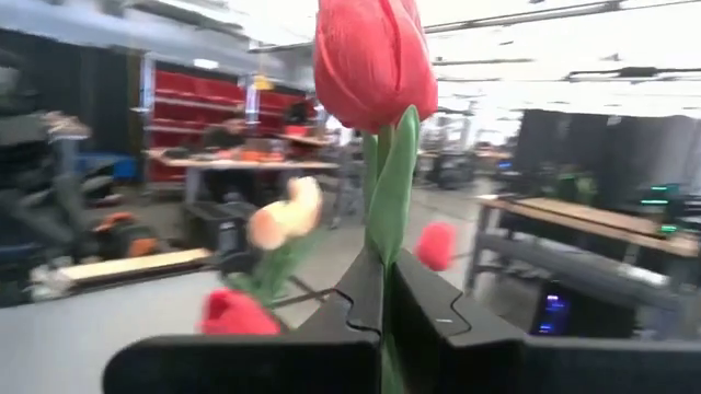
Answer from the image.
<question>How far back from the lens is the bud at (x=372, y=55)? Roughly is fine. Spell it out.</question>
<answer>nine centimetres</answer>
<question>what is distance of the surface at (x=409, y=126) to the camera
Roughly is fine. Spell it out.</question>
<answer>nine centimetres</answer>
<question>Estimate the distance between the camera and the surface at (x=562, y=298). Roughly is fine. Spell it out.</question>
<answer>two hundred one centimetres</answer>
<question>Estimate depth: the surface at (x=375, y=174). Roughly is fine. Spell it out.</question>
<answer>ten centimetres</answer>
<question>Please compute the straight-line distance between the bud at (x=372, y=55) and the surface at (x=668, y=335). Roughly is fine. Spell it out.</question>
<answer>two hundred sixty centimetres</answer>
